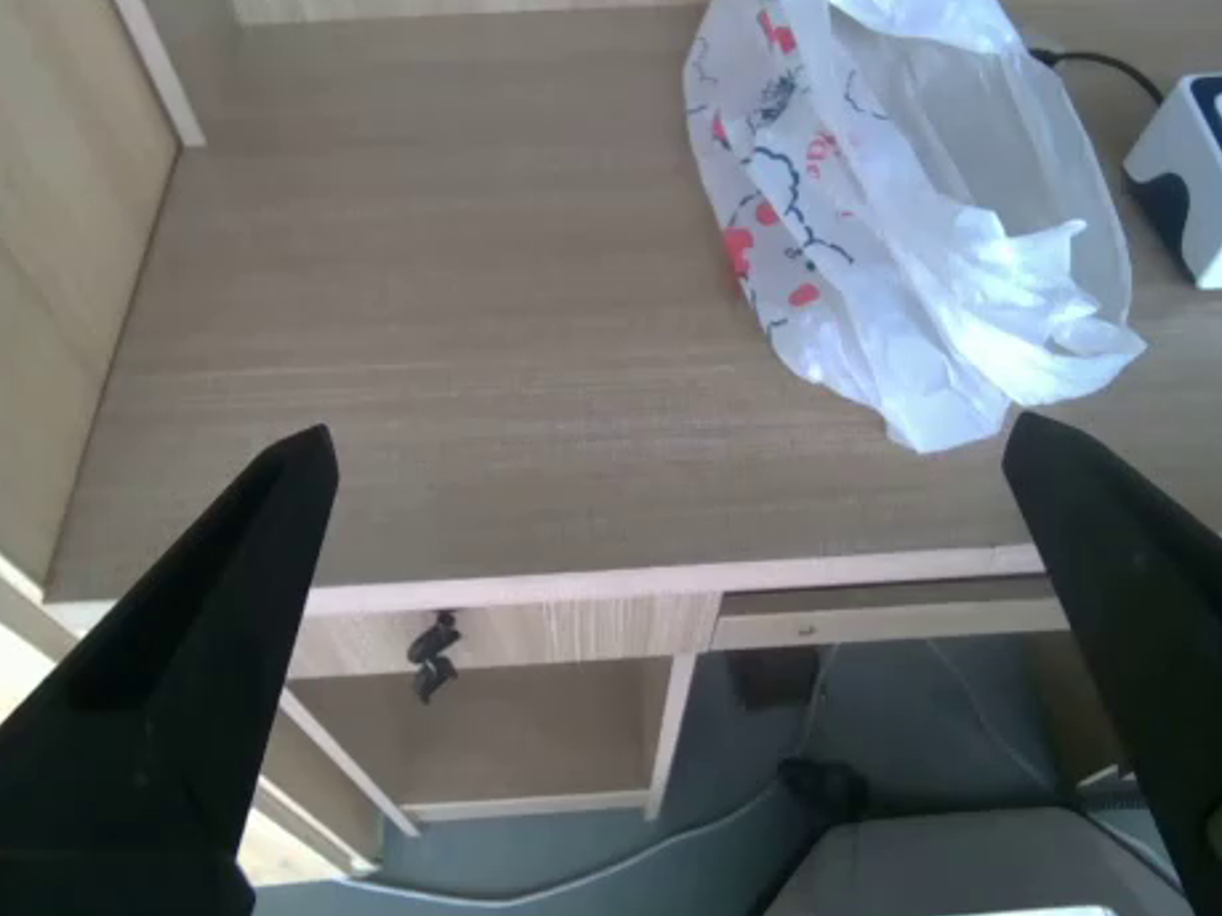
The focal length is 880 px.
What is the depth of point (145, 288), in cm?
48.9
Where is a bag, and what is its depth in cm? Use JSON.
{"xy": [890, 139], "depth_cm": 39.0}
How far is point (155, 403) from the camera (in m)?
0.445
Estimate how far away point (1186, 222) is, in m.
0.494
